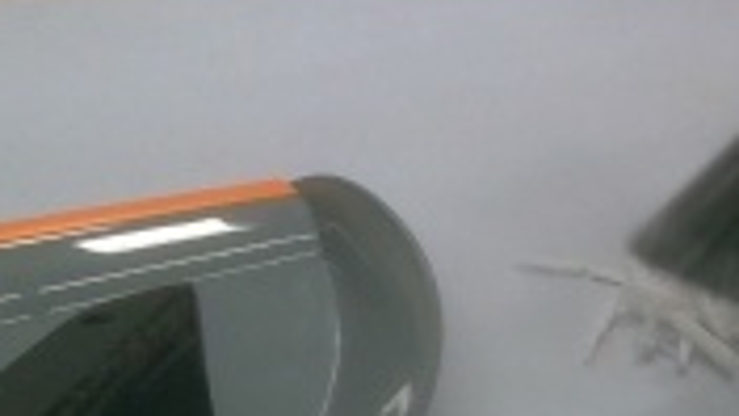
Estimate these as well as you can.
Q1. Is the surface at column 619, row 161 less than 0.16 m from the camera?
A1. no

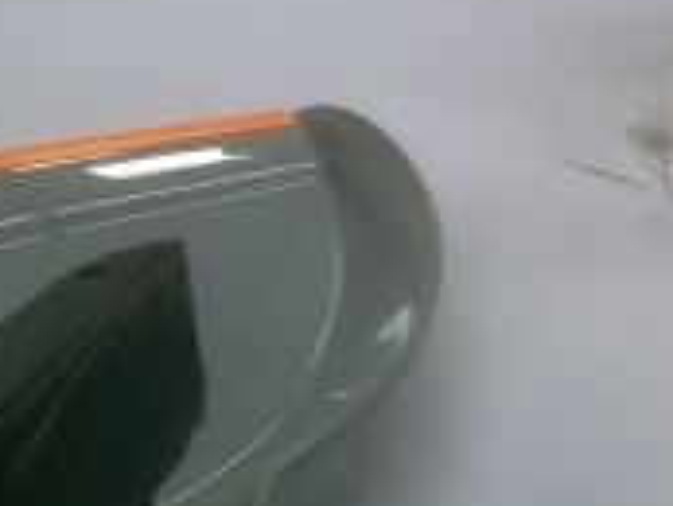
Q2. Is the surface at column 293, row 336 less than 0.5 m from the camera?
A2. yes

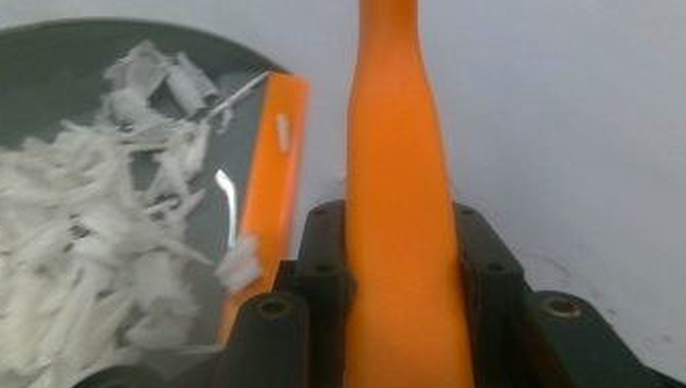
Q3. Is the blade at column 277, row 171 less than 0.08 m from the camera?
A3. no

